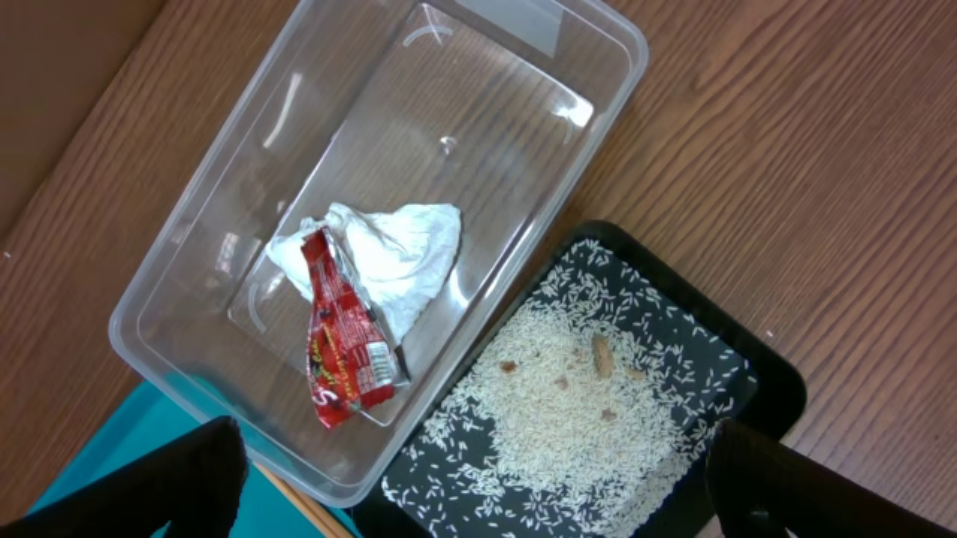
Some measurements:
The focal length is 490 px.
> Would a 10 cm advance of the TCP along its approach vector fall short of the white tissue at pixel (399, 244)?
Yes
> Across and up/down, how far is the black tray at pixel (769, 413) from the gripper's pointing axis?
19.7 cm right; 15.3 cm down
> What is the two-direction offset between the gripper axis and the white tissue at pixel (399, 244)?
5.5 cm left; 5.8 cm down
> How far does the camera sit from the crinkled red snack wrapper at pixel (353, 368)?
34.2 cm
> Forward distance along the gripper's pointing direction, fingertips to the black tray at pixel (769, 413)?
18.4 cm
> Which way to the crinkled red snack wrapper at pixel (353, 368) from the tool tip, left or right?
Left
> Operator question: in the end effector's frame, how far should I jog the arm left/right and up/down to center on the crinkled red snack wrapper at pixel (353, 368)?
8.7 cm left; 13.6 cm down
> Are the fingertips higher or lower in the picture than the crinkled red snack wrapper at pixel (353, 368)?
Lower
